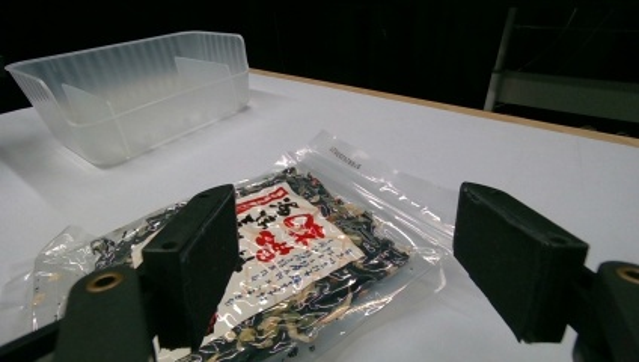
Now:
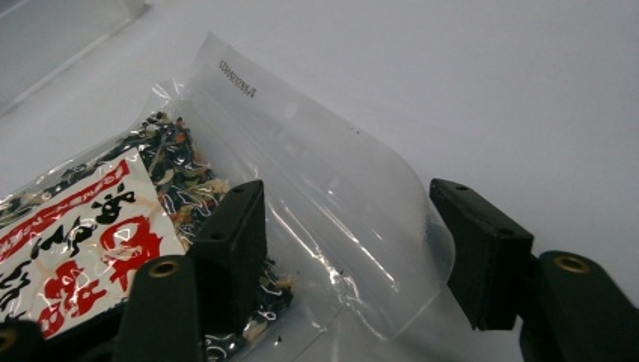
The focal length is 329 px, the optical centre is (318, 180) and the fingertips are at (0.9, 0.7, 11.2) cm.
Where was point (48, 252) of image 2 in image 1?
[248, 225]
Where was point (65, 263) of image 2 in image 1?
[263, 231]
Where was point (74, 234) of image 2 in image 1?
[263, 218]
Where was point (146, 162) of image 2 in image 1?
[294, 190]
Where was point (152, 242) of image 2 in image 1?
[317, 227]
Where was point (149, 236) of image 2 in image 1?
[314, 224]
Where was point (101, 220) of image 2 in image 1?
[280, 214]
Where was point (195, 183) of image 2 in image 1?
[334, 204]
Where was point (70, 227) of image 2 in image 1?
[257, 214]
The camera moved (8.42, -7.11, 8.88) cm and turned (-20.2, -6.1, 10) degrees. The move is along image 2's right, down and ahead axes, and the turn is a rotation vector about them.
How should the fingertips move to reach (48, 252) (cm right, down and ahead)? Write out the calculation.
In image 1: (248, 225)
Lens distortion: small
Without the rotation = (248, 225) rotated by (20.2, 6.1, -10) degrees = (282, 117)
Shift in x = 282 − 48 = 234 px
Pixels from centre = 282 − 318 = -36 px
Depth = (focal length × move right − pixels from centre × move ahead) / shift = (329 × 8.42 − (-36) × 8.88) / 234 = (2770.18 − (-319.68)) / 234 = 3089.86 / 234 = 13.2 cm
Right of the camera ≈ -11.0 cm
Down from the camera ≈ 2.9 cm
From the fingertips = (right, down, depth) − fingertips = (-11.0, 2.9, 13.2) − (0.9, 0.7, 11.2) = (-11.9, 2.2, 2.0) cm
Is that point where the fingertips would close? no
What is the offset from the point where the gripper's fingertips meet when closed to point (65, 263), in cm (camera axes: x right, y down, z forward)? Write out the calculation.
In image 1: (263, 231)
Lens distortion: small
Without the rotation = (263, 231) rotated by (20.2, 6.1, -10) degrees = (298, 120)
Shift in x = 298 − 65 = 233 px
Pixels from centre = 298 − 318 = -20 px
Depth = (focal length × move right − pixels from centre × move ahead) / shift = (329 × 8.42 − (-20) × 8.88) / 233 = (2770.18 − (-177.6)) / 233 = 2947.78 / 233 = 12.7 cm
Right of the camera = (x − centre x) × depth / focal length = (65 − 318) × 12.7 / 329 = -9.8 cm
Down from the camera = (y − centre y) × depth / focal length = (263 − 180) × 12.7 / 329 = 3.2 cm
From the fingertips = (right, down, depth) − fingertips = (-9.8, 3.2, 12.7) − (0.9, 0.7, 11.2) = (-10.7, 2.5, 1.5) cm
Is that point where the fingertips would close? no
